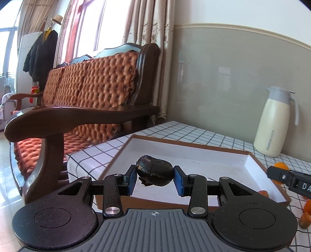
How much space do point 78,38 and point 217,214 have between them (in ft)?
6.869

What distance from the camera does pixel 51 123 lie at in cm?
30.1

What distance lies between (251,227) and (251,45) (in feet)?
2.483

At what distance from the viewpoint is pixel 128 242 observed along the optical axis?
1.64 inches

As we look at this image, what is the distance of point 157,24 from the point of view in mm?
638

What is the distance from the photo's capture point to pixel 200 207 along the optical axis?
0.063m

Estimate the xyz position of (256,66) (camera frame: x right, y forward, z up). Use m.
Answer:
(0.466, 0.497, 0.314)

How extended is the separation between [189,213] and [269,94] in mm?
604

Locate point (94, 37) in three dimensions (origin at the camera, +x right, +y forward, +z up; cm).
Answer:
(-62.7, 115.6, 100.8)

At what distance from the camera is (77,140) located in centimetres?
73.8

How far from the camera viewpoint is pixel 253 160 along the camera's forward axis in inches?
12.45

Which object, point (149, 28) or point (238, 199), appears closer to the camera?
point (238, 199)

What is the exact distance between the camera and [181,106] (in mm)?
758

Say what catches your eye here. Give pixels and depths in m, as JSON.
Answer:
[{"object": "tray", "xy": [207, 171], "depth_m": 0.320}, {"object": "wooden sofa", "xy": [77, 112], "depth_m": 0.365}]

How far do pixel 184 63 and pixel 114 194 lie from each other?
76.2 cm

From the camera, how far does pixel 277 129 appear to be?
39.9cm

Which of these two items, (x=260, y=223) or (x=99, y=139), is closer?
(x=260, y=223)

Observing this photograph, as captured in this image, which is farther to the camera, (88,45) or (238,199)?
(88,45)
